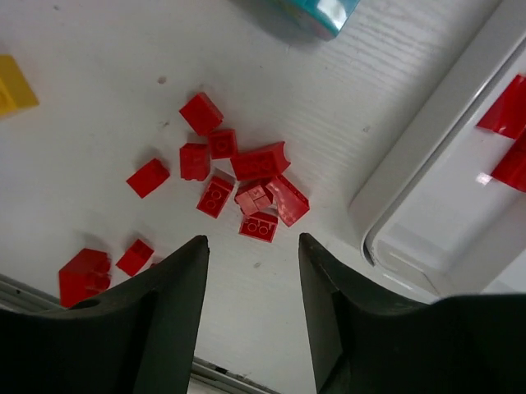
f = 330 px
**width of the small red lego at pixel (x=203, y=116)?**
About 1.8 centimetres

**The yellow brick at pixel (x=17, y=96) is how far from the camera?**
About 19.5 centimetres

